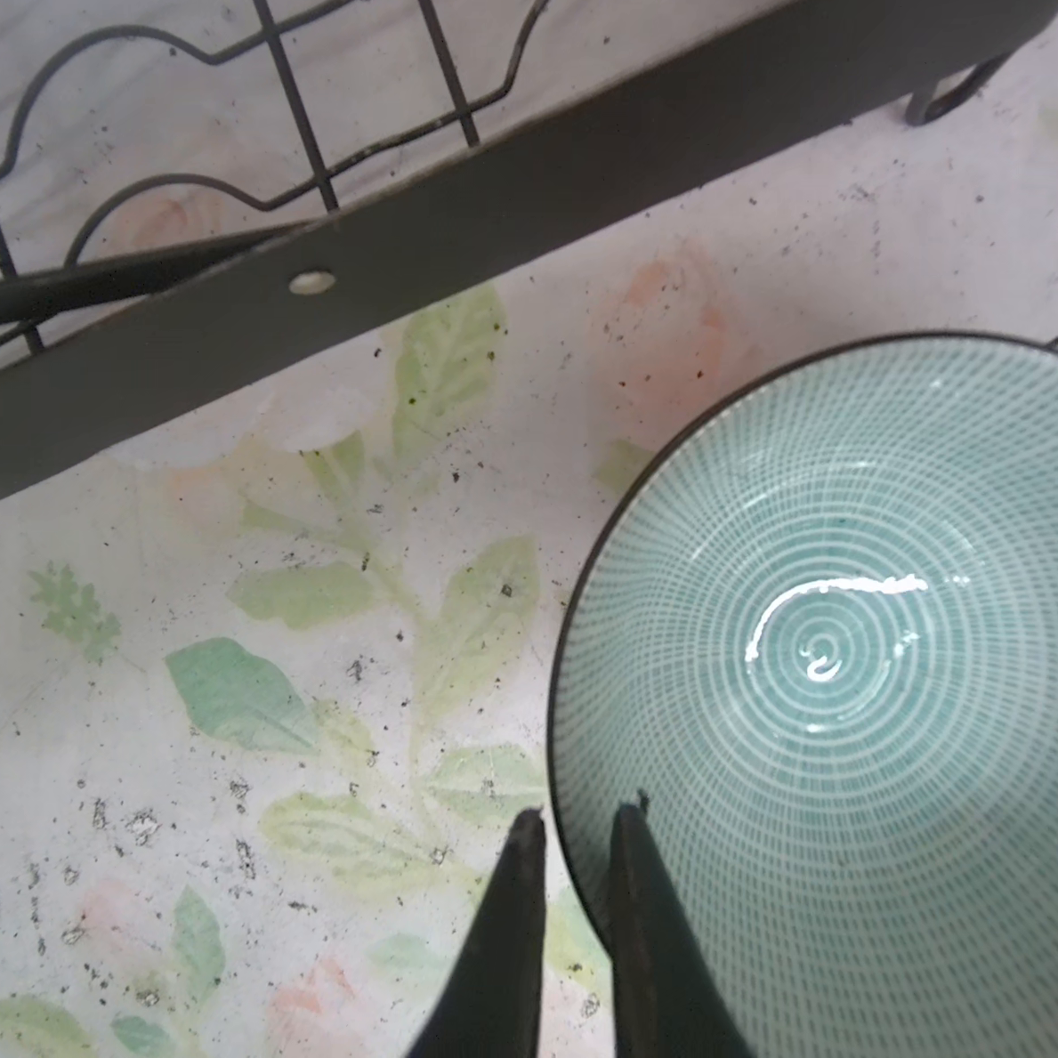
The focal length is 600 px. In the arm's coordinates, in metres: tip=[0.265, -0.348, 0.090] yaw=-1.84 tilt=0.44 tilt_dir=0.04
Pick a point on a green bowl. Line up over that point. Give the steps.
Green bowl: pixel (941, 663)
Spot straight below the gripper: (574, 851)
Error right in the image ≈ 0.070 m
Error up in the image ≈ 0.019 m
Image right, in the arm's axes = (cos(yaw), sin(yaw)) = (cos(-1.84), sin(-1.84)) = (-0.266, -0.964)
Image up, in the arm's axes = (-sin(yaw), cos(yaw)) = (0.964, -0.266)
Move = error right × image right + error up × image up = 0.070 × (-0.266, -0.964) + 0.019 × (0.964, -0.266) = (0.000, -0.073) m
Goal = tip + move = (0.265, -0.348) + (0.000, -0.073) = (0.265, -0.421) m
Length of the move = √(0.000² + (-0.073)²) = 0.073 m
Lined up before the move (within 0.02 m)? 0.073 ≥ 0.02, so no
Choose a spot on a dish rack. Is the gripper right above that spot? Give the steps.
Dish rack: pixel (277, 288)
Spot straight below the gripper: (574, 851)
Error right in the image ≈ -0.055 m
Error up in the image ≈ 0.086 m
Image right, in the arm's axes = (cos(yaw), sin(yaw)) = (cos(-1.84), sin(-1.84)) = (-0.266, -0.964)
Image up, in the arm's axes = (-sin(yaw), cos(yaw)) = (0.964, -0.266)
Move = error right × image right + error up × image up = -0.055 × (-0.266, -0.964) + 0.086 × (0.964, -0.266) = (0.098, 0.030) m
Goal = tip + move = (0.265, -0.348) + (0.098, 0.030) = (0.363, -0.318) m
Length of the move = √(0.098² + 0.030²) = 0.102 m
Lined up (within 0.02 m)? 0.102 ≥ 0.02, so no
